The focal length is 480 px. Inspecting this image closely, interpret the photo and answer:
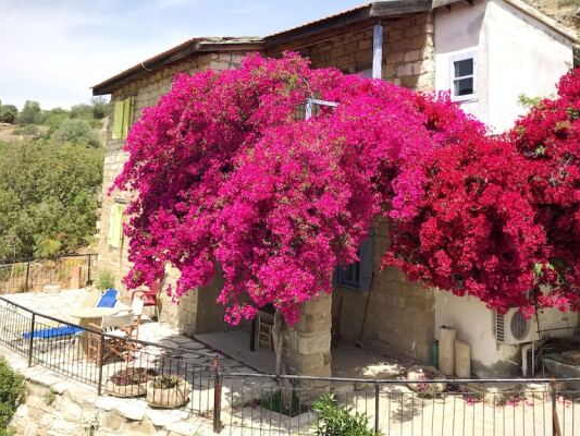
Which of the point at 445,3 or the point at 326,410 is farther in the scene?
the point at 445,3

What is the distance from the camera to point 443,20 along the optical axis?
31.0ft

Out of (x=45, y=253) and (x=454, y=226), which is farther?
(x=45, y=253)

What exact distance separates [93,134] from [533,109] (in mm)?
42698

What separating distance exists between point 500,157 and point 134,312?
7.51 m

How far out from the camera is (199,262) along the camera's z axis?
6428mm

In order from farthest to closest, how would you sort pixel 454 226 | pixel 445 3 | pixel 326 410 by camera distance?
pixel 445 3
pixel 454 226
pixel 326 410

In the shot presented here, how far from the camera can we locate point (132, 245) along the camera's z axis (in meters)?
7.64

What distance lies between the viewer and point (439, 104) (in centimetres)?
851

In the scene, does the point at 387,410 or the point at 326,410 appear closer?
the point at 326,410

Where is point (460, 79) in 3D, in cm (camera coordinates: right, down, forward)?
(327, -265, 918)

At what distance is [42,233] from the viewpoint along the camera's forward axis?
18671mm

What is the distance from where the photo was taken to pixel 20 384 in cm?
793

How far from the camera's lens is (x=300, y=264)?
229 inches

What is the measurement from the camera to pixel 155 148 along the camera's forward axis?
747 centimetres

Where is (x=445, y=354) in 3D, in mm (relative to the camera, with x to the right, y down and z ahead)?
(2785, 2443, 8595)

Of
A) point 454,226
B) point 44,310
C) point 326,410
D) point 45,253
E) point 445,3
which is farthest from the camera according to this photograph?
point 45,253

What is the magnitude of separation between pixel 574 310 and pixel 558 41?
21.2 feet

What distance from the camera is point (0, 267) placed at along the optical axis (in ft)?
50.8

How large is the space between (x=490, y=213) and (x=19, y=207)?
18377 mm

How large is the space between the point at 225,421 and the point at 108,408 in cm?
171

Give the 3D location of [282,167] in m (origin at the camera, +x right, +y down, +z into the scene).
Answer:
(-0.09, -0.62, 5.88)

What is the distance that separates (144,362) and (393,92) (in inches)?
259
